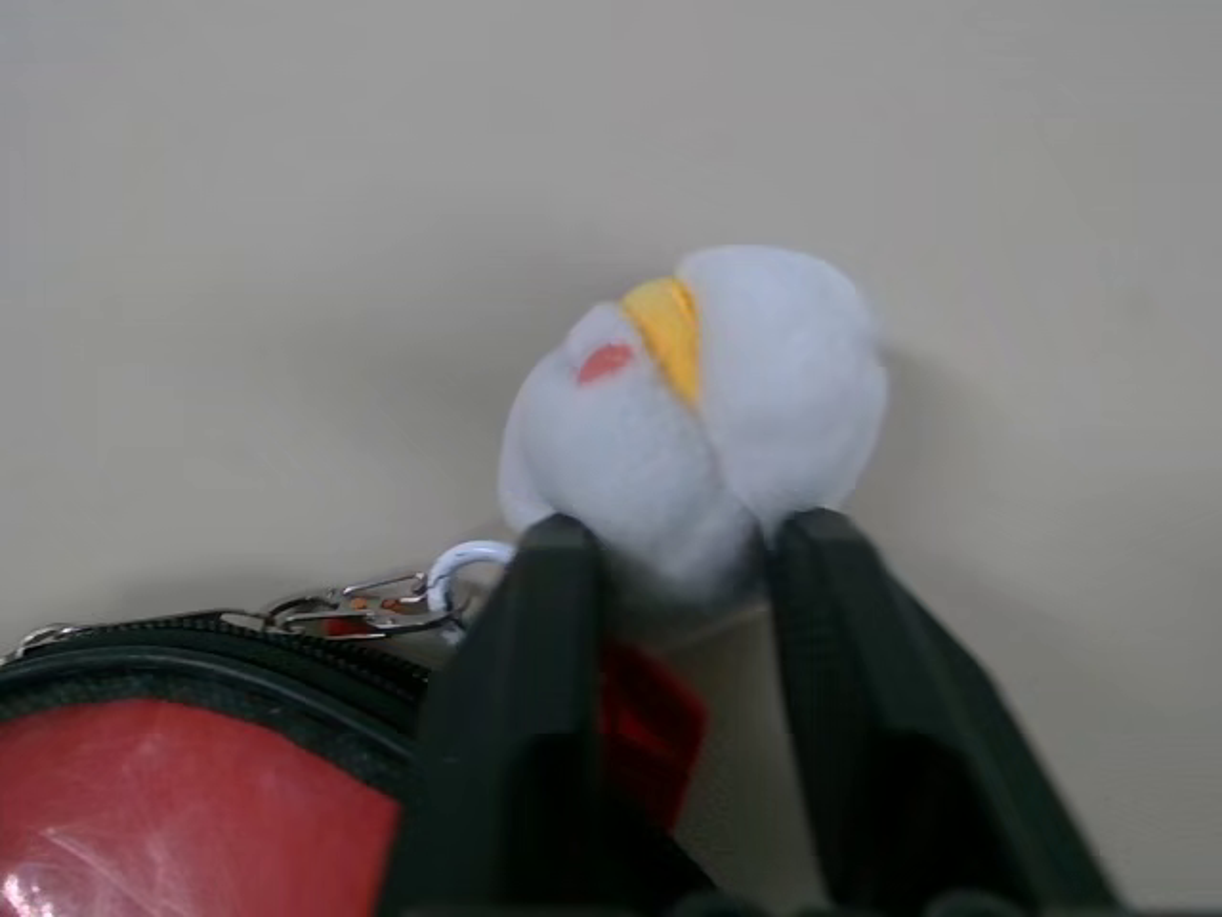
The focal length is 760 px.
The real width of the small white plush charm is roughly 4.5 cm.
The range from the camera to the metal clasp is 11.6 cm.
